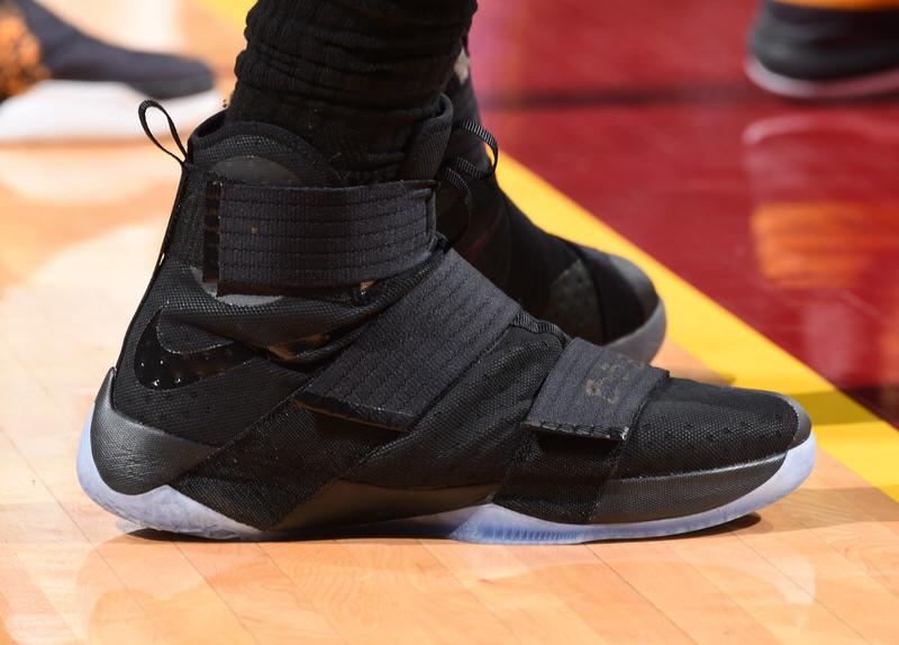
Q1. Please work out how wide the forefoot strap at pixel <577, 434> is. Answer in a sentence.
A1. Side to side, the width of the forefoot strap at pixel <577, 434> is about 1.8 inches.

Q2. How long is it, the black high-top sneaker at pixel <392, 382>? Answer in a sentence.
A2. The true length of the black high-top sneaker at pixel <392, 382>, not its pixel size, is 12.0 inches.

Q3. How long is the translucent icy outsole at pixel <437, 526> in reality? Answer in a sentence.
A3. Measured along its longest side, the translucent icy outsole at pixel <437, 526> is about 12.9 inches.

